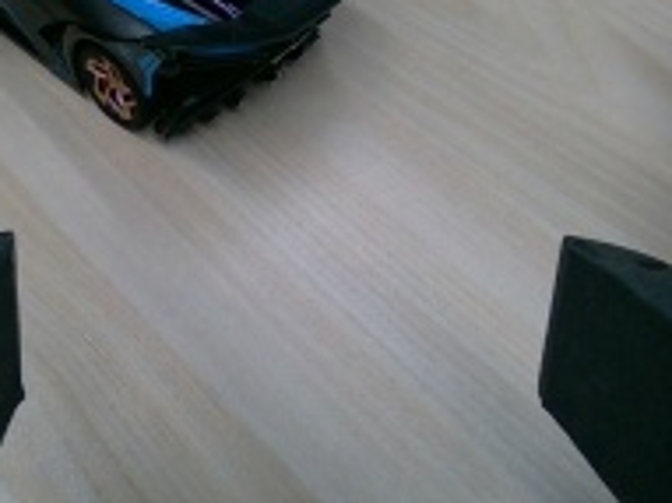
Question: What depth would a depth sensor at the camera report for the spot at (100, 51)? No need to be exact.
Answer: 16cm

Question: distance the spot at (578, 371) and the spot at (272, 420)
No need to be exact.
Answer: 6cm

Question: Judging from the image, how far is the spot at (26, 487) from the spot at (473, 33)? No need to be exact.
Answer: 16cm

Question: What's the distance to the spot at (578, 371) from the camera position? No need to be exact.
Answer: 10cm

